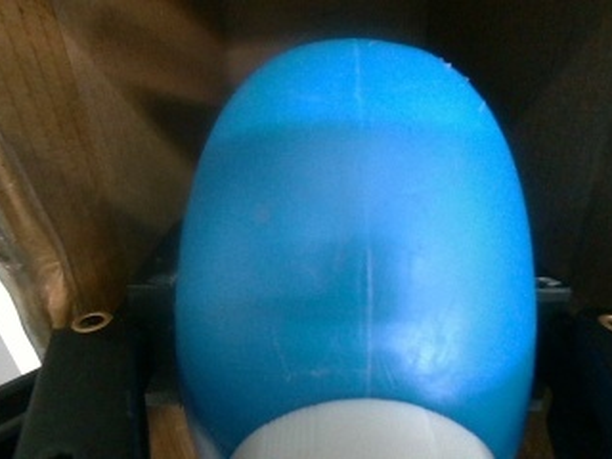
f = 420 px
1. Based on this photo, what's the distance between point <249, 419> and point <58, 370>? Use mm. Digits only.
30
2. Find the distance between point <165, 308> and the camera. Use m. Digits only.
0.076
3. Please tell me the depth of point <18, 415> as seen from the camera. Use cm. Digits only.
6.8
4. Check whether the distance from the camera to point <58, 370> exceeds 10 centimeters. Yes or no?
no
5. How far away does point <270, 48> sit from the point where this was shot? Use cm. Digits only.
18.9
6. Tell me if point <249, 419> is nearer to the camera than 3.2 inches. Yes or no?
yes
